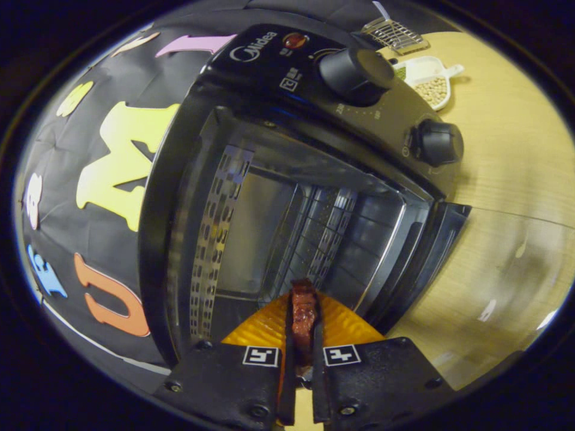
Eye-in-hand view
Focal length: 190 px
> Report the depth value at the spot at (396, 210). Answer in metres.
0.132 metres
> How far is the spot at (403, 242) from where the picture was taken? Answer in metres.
0.118 metres
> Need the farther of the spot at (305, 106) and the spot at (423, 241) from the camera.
The spot at (423, 241)
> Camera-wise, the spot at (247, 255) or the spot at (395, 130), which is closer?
The spot at (395, 130)
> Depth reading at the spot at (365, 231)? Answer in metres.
0.159 metres
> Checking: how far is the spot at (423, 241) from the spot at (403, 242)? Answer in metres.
0.016 metres
